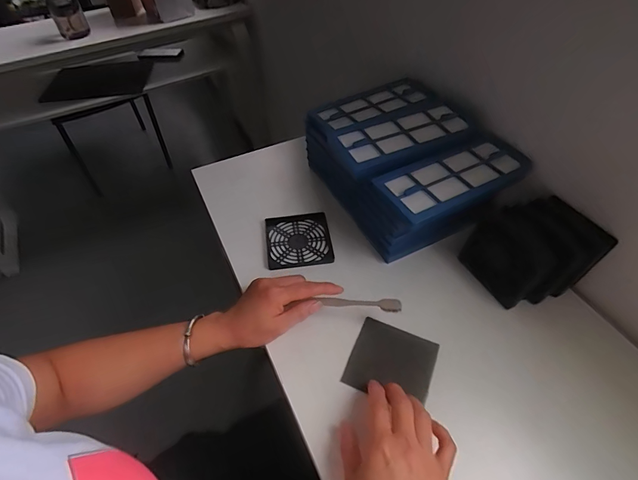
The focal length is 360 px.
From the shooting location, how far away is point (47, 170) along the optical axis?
1.380 metres

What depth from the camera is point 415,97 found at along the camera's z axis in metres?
0.616

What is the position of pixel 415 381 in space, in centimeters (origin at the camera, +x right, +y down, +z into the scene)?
(10.8, 15.9, 41.6)

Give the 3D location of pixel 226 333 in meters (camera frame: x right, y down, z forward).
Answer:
(-0.111, 0.112, 0.429)

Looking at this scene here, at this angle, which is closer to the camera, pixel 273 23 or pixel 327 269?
pixel 327 269

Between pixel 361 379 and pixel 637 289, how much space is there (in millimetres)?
479

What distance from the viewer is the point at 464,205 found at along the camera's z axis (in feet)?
1.542

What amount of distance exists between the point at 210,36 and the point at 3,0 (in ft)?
3.044

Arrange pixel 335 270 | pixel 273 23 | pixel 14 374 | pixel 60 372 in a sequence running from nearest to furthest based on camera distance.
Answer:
pixel 14 374 < pixel 60 372 < pixel 335 270 < pixel 273 23

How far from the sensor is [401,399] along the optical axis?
36.4 centimetres

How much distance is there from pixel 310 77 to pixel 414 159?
4.236 feet

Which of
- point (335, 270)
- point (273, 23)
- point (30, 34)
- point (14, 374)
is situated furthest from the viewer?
point (273, 23)

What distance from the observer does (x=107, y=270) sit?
148.1cm

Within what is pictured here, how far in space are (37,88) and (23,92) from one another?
0.040 metres

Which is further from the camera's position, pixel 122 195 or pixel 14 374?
pixel 122 195

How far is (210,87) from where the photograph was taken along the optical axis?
1.465 meters

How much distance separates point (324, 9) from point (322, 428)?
59.20 inches

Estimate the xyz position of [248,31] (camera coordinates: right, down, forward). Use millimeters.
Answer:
(-256, -753, 1307)

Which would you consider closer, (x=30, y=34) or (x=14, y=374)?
(x=14, y=374)

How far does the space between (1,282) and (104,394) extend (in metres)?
1.340

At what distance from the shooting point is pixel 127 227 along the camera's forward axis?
58.90 inches

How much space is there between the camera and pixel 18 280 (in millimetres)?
1367

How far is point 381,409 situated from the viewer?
35.4cm
